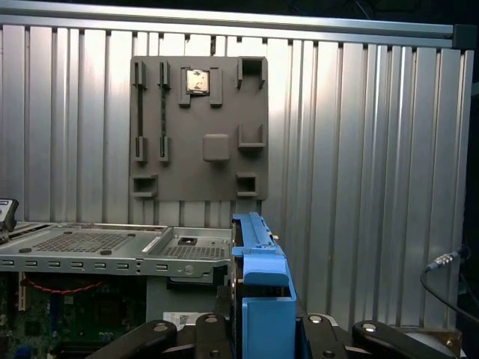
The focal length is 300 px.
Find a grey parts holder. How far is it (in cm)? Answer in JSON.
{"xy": [198, 127], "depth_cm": 44.7}
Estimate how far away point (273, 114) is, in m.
0.459
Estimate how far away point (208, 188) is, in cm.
45.3
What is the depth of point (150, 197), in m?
0.449
